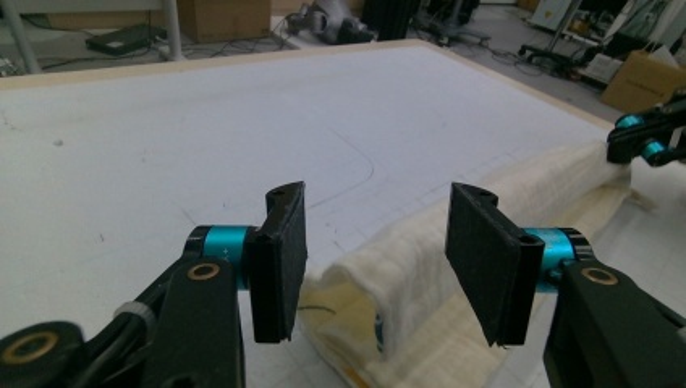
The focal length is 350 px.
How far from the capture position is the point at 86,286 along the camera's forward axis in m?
0.162

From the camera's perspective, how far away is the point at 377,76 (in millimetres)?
433

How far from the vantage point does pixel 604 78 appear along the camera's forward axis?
2.849 m

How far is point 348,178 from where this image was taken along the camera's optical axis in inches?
10.30

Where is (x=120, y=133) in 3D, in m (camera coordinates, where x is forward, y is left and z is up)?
(0.257, 0.164, 0.045)

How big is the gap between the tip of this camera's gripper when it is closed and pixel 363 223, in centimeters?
11.4

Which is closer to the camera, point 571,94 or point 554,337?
point 554,337

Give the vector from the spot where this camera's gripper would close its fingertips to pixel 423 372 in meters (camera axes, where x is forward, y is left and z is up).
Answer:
(0.045, -0.026, -0.074)

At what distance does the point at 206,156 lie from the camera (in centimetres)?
25.3

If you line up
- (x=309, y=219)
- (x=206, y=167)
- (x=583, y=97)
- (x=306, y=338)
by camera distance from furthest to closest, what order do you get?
(x=583, y=97)
(x=206, y=167)
(x=309, y=219)
(x=306, y=338)

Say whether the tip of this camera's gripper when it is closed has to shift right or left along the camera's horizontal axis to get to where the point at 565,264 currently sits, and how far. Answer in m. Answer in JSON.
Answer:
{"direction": "right", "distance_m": 0.037}

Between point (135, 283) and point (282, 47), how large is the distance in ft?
7.816

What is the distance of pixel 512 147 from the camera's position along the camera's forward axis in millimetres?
346

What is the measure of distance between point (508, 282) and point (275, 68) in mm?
384

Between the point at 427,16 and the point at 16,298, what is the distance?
13.047ft

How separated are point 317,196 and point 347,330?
0.335ft

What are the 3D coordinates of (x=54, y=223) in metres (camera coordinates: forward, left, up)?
(0.186, 0.155, -0.016)

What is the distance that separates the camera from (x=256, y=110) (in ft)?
1.038

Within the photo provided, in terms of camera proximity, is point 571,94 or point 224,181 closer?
point 224,181

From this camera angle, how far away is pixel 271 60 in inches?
16.31

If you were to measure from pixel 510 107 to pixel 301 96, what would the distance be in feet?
0.843

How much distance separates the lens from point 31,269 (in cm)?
16.5

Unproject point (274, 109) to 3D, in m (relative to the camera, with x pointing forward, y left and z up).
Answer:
(0.323, 0.064, 0.078)

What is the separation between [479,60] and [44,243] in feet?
10.611

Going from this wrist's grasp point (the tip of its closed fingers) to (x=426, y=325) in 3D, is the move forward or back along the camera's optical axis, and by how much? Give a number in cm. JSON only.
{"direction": "forward", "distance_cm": 6.3}

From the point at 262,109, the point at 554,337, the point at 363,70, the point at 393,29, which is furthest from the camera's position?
the point at 393,29

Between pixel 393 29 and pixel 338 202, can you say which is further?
pixel 393 29
